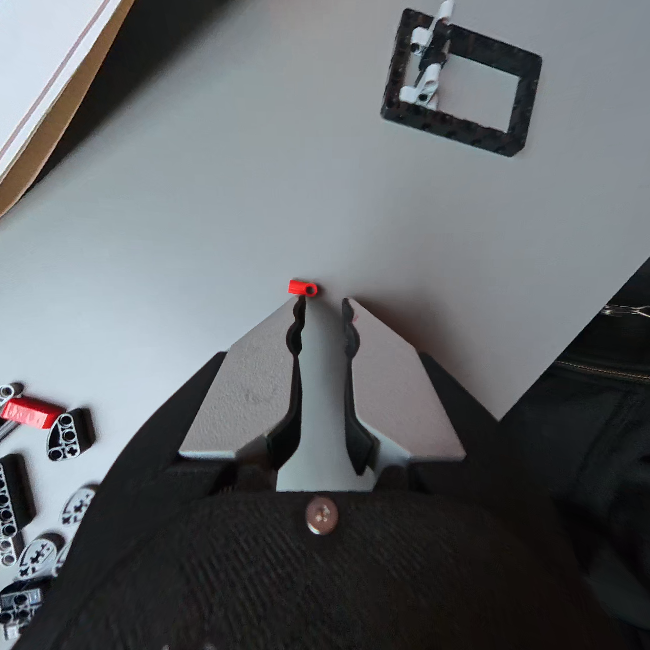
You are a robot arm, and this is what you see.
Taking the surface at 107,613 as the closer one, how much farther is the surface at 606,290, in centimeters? 14.3
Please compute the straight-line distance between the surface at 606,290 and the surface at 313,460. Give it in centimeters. 22.2
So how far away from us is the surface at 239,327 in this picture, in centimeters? 15.5
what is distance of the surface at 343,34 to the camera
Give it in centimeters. 15.3
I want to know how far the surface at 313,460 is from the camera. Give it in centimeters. 16.3
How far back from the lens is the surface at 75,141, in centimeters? 14.0
